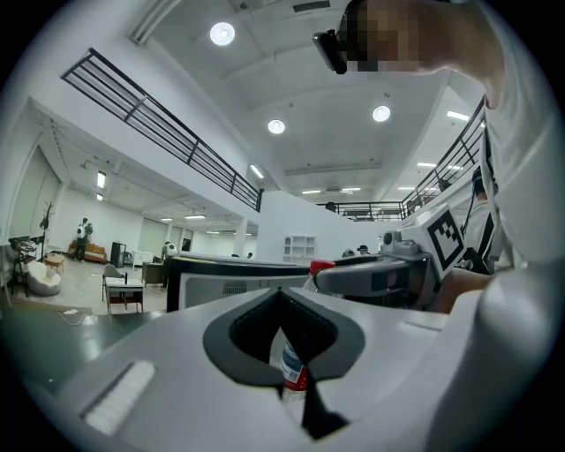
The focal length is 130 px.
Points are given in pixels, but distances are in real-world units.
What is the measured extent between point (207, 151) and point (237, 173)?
1222 millimetres

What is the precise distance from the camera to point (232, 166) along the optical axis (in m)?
3.96

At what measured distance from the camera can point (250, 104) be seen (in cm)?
358.8

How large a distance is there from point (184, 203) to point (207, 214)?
1.10m

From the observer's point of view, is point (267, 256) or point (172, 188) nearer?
point (172, 188)

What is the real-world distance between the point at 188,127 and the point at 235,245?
3417 mm

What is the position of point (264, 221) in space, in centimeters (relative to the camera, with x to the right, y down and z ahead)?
(-50.7, -6.4, 484.7)

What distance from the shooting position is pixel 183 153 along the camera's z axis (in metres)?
2.28

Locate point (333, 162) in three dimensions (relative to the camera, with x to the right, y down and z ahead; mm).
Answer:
(2692, -2942, 5916)

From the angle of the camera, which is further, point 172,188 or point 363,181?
point 363,181

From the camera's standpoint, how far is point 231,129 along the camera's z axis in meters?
3.63

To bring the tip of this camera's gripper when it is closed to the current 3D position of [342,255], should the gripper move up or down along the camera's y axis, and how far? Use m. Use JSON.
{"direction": "down", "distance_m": 0.926}

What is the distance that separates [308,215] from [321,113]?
3.62 m

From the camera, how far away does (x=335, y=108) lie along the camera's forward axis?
3383 mm

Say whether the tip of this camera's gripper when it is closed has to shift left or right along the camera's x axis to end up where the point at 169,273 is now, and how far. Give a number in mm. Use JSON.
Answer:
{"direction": "left", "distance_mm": 195}

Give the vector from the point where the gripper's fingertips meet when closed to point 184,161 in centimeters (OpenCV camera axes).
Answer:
(-201.2, -138.5, 226.1)

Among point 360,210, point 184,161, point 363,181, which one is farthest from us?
point 363,181

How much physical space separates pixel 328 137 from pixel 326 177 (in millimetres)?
2738

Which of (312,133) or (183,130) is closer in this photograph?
(183,130)

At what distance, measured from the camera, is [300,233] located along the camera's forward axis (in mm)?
4259

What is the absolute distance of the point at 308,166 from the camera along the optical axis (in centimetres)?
639.8

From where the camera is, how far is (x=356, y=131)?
4.05m

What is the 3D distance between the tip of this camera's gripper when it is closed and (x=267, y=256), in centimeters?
437.2

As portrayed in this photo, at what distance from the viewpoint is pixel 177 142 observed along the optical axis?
2.14m

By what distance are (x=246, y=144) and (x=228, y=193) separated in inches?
84.80

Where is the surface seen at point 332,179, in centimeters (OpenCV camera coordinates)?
(310.0, -248.2, 710.9)

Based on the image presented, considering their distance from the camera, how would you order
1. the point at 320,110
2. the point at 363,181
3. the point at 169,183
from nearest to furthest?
the point at 169,183
the point at 320,110
the point at 363,181
